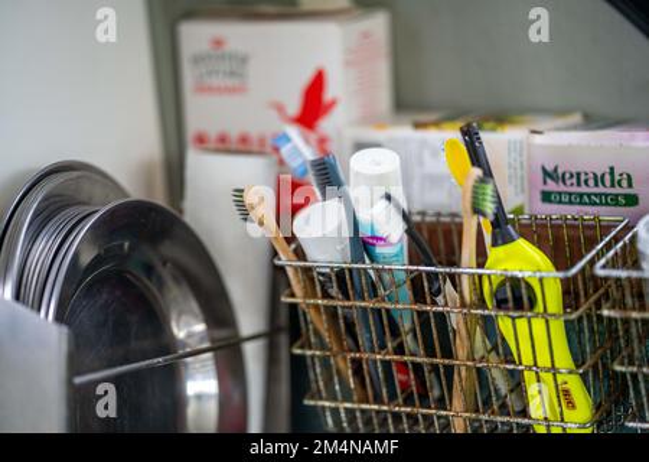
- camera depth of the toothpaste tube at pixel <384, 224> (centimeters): 113.2
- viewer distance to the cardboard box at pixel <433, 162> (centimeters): 126.2
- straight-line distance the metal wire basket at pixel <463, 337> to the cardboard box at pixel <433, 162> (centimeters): 18.4
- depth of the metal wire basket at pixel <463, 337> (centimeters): 112.9
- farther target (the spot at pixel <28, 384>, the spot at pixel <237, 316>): spot at pixel <237, 316>
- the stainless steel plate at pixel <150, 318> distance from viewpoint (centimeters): 123.3
